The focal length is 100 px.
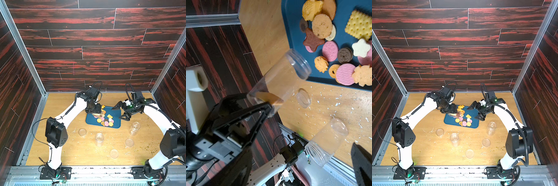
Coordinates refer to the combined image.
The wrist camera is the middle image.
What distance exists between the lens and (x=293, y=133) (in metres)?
0.660

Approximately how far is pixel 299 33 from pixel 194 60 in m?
0.634

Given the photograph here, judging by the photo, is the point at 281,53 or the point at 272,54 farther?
the point at 272,54

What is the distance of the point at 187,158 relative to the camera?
189mm

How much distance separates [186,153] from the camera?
18.6 cm

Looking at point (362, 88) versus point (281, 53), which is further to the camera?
point (281, 53)

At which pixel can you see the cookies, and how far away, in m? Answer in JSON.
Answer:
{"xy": [343, 53], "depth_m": 0.189}

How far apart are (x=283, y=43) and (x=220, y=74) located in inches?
19.75

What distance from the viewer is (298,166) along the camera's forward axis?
2.913ft

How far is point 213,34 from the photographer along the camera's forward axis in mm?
701

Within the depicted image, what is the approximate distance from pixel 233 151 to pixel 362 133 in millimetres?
284

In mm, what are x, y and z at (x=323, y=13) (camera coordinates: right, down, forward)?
(91, -153, 199)

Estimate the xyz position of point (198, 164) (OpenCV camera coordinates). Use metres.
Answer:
(-0.122, 0.104, 0.194)

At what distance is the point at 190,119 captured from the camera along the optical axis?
165 millimetres

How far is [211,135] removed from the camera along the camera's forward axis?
0.545ft

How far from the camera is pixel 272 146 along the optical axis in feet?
2.870

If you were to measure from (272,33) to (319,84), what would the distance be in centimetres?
26.0
